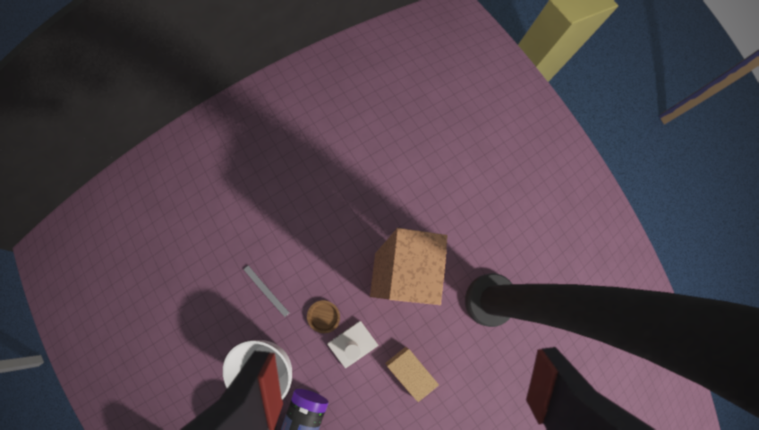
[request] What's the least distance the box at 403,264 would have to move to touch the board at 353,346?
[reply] 1.6 inches
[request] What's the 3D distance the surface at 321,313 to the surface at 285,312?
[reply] 2.3 inches
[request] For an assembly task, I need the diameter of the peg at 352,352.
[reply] 0.9 inches
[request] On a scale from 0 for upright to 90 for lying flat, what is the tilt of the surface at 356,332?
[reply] 90°
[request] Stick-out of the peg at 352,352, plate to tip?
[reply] 1.8 inches
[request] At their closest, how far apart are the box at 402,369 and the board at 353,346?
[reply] 1.3 inches
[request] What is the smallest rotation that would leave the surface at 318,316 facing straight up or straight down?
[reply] 0°
